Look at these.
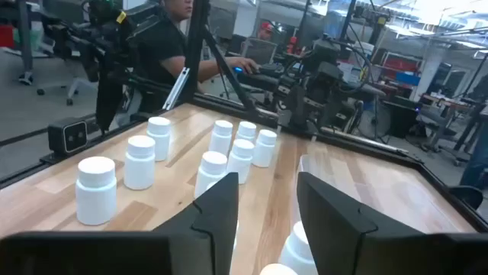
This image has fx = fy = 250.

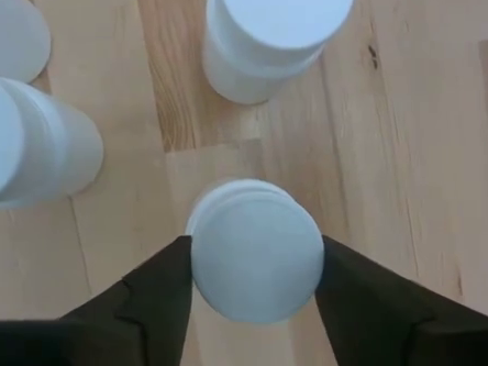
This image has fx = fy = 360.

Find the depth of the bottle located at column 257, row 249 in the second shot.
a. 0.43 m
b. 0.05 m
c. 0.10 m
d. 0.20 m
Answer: c
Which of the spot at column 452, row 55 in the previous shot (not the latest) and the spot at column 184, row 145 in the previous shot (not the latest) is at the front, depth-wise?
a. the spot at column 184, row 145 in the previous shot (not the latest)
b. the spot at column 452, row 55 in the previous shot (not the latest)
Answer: a
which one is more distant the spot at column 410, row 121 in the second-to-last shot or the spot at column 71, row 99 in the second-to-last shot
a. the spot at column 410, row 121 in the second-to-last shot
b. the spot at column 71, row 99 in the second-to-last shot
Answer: a
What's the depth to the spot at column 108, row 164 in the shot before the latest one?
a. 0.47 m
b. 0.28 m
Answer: b
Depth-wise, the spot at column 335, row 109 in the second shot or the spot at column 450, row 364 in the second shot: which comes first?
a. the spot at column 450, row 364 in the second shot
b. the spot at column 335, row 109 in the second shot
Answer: a
